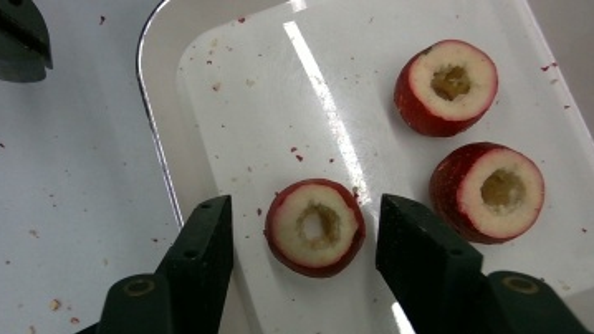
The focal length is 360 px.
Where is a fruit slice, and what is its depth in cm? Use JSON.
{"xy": [447, 78], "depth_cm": 11.7}
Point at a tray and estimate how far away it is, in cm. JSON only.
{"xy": [285, 78], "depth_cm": 13.4}
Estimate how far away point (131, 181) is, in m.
0.137
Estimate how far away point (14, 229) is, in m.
0.138
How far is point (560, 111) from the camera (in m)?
0.125
